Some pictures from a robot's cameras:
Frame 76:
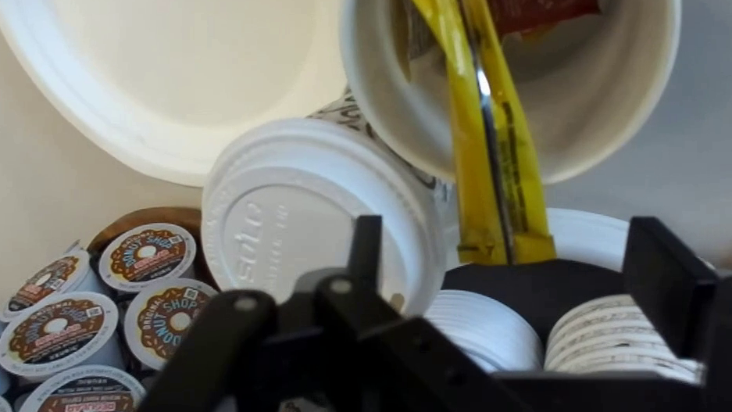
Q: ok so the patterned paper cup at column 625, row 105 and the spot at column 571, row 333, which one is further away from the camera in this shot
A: spot at column 571, row 333
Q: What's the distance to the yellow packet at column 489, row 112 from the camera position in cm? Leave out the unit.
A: 14.4
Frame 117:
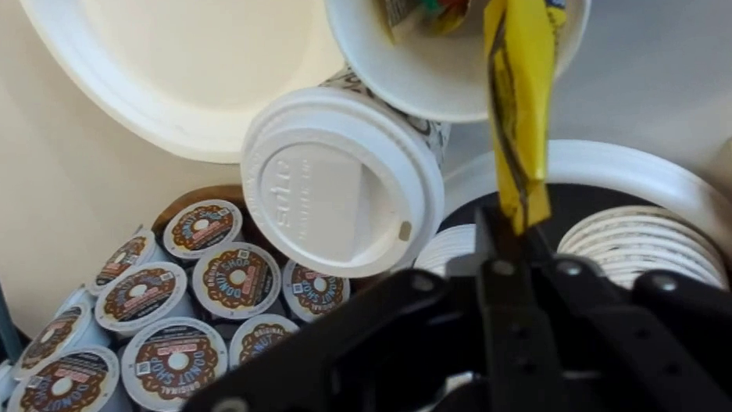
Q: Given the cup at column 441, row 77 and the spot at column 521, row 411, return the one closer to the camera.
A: spot at column 521, row 411
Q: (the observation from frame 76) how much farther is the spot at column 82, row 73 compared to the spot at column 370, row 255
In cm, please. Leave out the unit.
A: 20.1
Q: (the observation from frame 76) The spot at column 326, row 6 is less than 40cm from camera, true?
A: yes
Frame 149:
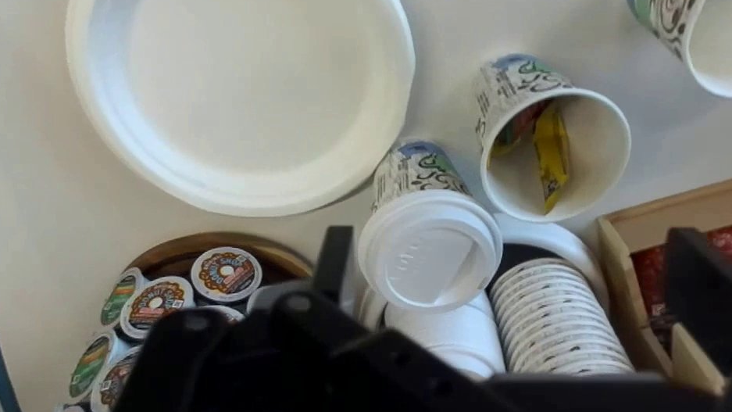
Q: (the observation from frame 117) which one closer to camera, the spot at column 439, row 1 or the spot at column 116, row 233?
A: spot at column 439, row 1
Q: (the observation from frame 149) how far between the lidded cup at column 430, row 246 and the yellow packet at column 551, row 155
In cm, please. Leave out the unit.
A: 10.6
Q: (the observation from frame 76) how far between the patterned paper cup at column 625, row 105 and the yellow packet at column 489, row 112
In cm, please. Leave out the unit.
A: 4.1
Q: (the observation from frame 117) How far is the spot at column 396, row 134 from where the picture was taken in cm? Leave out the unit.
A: 21.9
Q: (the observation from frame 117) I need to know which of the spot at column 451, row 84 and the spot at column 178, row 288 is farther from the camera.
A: spot at column 178, row 288
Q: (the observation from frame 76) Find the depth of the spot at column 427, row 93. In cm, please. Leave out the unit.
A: 19.2
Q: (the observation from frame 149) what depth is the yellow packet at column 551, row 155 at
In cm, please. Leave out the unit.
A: 37.2
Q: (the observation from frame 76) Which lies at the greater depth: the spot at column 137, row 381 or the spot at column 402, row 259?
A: spot at column 137, row 381
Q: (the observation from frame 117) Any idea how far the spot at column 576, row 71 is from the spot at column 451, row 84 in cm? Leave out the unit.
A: 10.5
